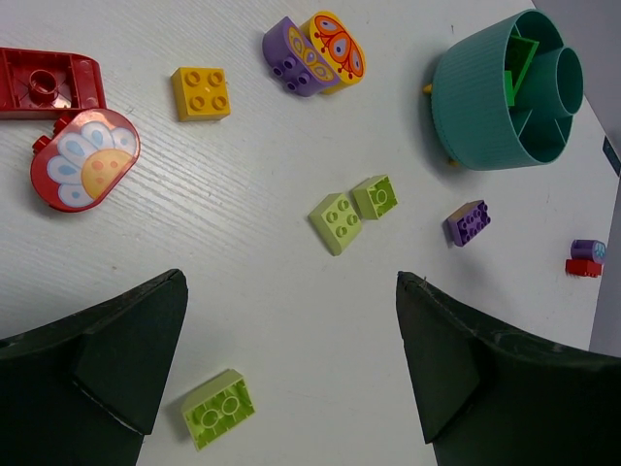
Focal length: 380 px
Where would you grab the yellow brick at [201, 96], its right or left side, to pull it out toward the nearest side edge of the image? left
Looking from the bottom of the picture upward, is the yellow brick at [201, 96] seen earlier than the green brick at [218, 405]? no
